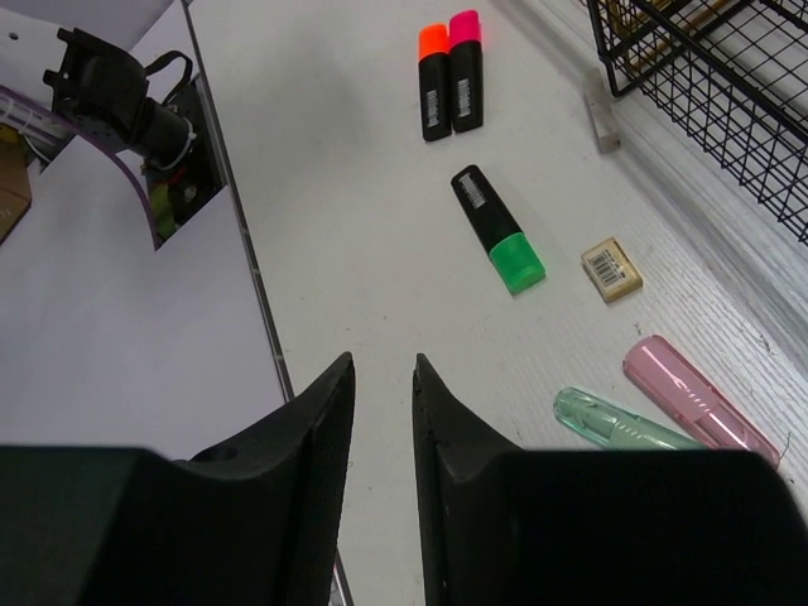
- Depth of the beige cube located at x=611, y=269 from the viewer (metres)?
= 0.291
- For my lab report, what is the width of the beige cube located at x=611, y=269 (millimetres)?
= 24
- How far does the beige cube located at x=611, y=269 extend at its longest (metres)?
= 0.034
